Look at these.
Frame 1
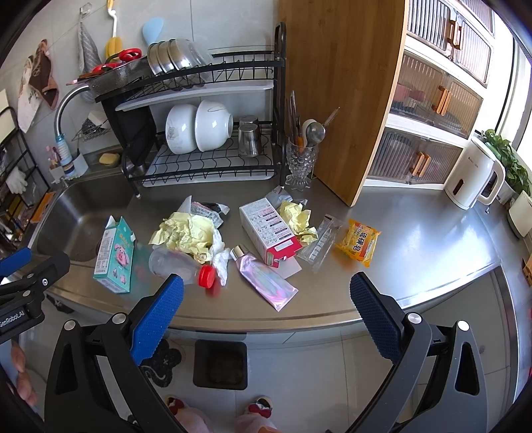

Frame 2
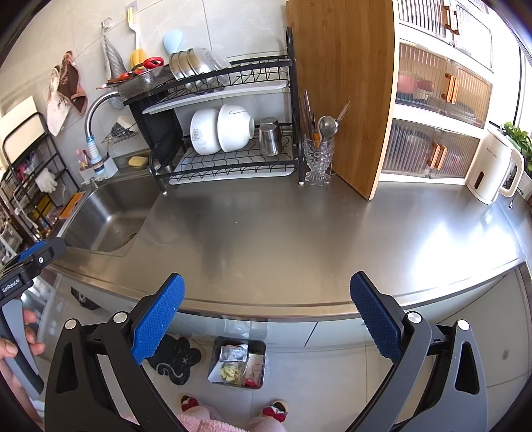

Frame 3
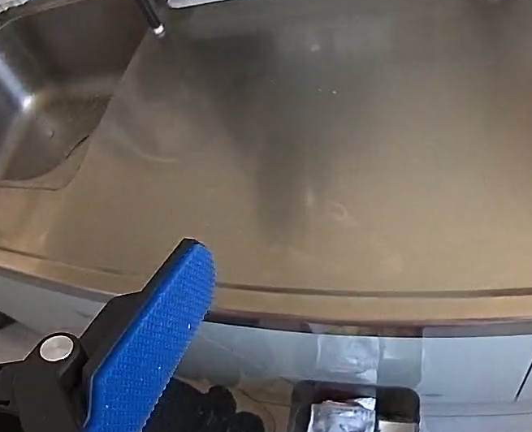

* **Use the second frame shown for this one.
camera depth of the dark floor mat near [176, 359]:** 89.7 cm
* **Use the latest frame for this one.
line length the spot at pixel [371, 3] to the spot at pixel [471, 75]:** 15.6 cm
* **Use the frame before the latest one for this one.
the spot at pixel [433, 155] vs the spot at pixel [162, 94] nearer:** the spot at pixel [433, 155]
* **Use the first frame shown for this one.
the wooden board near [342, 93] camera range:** 34.0 cm
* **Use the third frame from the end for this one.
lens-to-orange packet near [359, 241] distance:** 37.5 cm
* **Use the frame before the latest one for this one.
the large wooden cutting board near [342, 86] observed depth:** 36.2 cm
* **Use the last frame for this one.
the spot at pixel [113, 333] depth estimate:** 9.0 cm
